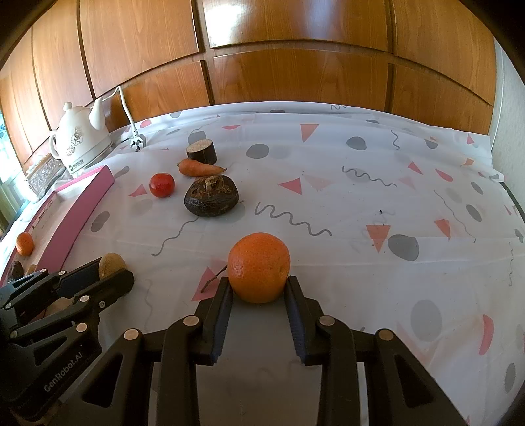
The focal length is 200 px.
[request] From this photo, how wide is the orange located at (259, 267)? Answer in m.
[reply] My estimate is 0.036 metres.
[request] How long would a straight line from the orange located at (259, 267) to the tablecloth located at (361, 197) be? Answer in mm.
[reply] About 133 millimetres.
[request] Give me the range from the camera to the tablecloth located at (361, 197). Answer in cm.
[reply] I'd say 17.8 centimetres.
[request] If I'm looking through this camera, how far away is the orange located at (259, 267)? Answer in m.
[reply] Depth: 0.107 metres.
